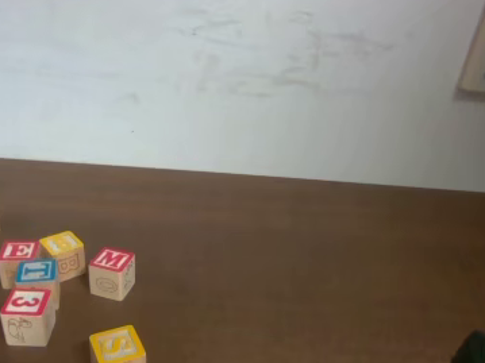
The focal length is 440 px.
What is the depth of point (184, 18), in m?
0.537
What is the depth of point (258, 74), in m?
0.567
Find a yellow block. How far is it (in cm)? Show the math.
Position in the image: (115, 344)
Opposite edges: (94, 352), (138, 339)
Size in the image = sqrt((138 - 94)**2 + (352 - 339)**2) = 46 px
True size ~ 3.0 cm
Depth = focal length * true size / size in the image = 440 * 3.0 / 46 = 28.7 cm
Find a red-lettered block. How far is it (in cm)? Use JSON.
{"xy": [19, 251], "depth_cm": 37.6}
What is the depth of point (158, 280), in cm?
40.6
